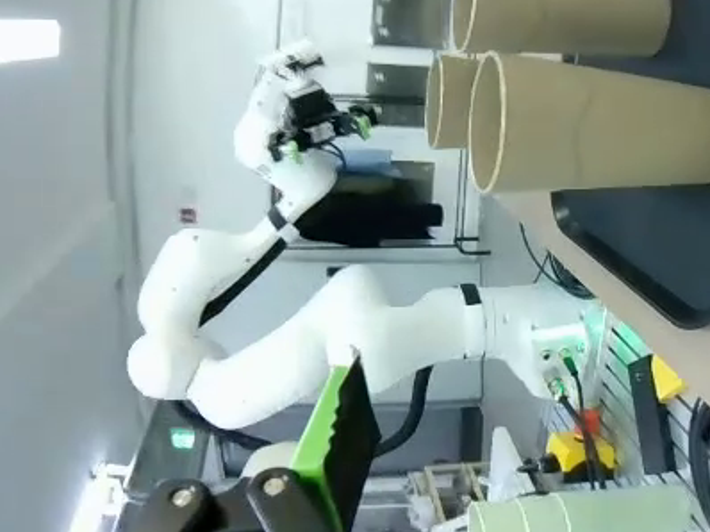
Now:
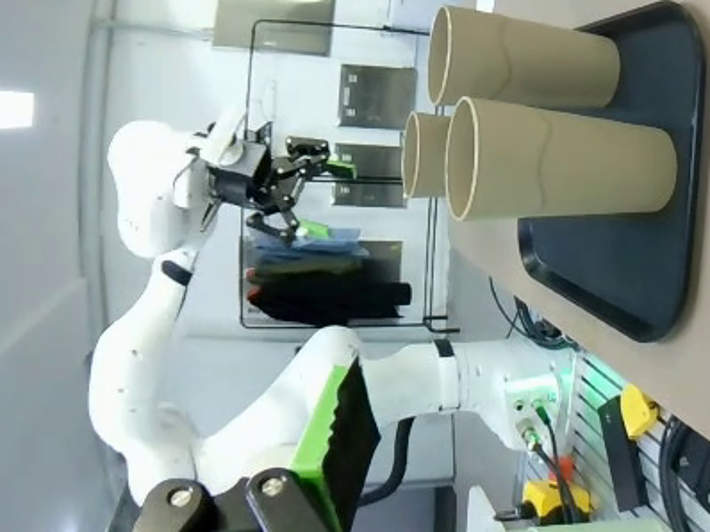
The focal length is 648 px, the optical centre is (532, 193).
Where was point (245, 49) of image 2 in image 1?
out of view
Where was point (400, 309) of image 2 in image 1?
[431, 231]
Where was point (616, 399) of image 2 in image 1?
[647, 358]
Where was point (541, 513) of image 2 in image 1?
[565, 468]
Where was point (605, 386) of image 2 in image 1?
[637, 343]
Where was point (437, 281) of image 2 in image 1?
[469, 203]
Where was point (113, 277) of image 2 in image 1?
[144, 200]
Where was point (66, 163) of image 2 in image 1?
[94, 88]
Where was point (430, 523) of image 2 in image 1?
[457, 443]
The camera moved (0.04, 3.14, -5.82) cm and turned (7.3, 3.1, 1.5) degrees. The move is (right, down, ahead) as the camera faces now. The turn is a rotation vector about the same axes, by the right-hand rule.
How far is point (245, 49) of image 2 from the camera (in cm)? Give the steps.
In image 1: out of view, so can't triangulate
Estimated depth ≈ 391.0 cm
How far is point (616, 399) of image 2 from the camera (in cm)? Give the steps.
In image 1: (647, 358)
Lens distortion: too large to triangulate
Estimated depth ≈ 81.9 cm
